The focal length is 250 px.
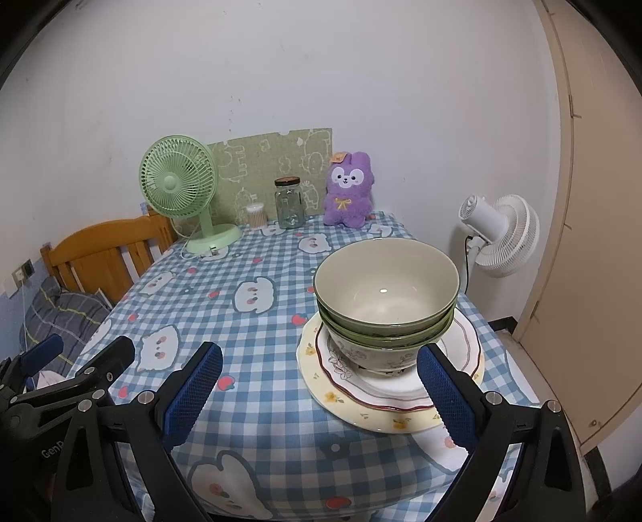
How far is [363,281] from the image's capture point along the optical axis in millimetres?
250

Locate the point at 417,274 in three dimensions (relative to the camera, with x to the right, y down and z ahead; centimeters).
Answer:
(9.9, -0.1, 23.7)

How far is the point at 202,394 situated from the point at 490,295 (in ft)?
4.276

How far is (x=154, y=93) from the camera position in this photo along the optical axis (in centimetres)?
49.3

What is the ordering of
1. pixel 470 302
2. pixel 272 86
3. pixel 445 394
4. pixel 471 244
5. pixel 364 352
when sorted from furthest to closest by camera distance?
pixel 471 244, pixel 272 86, pixel 470 302, pixel 364 352, pixel 445 394

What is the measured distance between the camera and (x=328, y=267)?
9.21 inches

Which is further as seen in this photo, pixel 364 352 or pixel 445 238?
pixel 445 238

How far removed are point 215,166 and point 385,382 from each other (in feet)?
1.781

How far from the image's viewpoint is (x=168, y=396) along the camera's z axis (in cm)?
6.7

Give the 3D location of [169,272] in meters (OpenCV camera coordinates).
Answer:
(-0.363, -0.010, 0.521)

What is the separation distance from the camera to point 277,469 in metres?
0.175

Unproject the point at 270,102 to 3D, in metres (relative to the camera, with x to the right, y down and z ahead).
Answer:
(-0.141, -0.501, 0.578)

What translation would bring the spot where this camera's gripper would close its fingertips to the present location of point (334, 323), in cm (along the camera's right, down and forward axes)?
(1.1, 0.0, 5.8)

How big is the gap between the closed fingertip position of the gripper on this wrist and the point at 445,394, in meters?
0.070

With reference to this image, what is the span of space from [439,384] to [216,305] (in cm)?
38.9

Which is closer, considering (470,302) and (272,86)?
(470,302)

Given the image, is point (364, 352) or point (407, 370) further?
point (407, 370)

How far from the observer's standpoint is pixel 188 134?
593 mm

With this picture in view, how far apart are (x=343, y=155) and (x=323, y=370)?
1.981ft

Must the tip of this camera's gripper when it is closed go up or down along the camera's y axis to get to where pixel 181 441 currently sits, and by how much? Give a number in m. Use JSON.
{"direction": "down", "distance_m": 0.022}

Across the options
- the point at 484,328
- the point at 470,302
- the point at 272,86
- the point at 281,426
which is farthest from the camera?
the point at 272,86

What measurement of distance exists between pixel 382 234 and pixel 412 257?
35.9cm

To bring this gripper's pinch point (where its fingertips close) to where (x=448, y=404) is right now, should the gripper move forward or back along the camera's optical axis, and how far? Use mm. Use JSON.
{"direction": "back", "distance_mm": 54}

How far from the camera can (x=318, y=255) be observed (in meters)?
0.534

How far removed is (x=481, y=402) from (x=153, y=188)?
660 mm

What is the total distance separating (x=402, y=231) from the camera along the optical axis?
596mm

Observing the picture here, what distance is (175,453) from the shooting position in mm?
177
